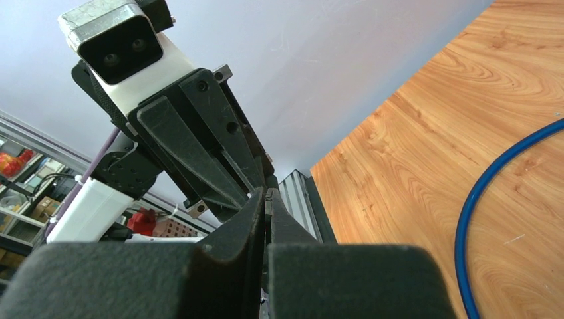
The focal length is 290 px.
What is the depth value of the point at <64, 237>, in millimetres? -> The point at <64, 237> sits about 360 mm away.
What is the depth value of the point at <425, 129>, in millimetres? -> The point at <425, 129> sits about 507 mm away.
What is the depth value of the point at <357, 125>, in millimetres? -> The point at <357, 125> sits about 695 mm away.
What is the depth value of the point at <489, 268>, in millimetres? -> The point at <489, 268> sits about 324 mm away.
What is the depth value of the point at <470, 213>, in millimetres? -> The point at <470, 213> sits about 369 mm away.
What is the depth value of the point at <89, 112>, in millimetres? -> The point at <89, 112> sits about 618 mm away.
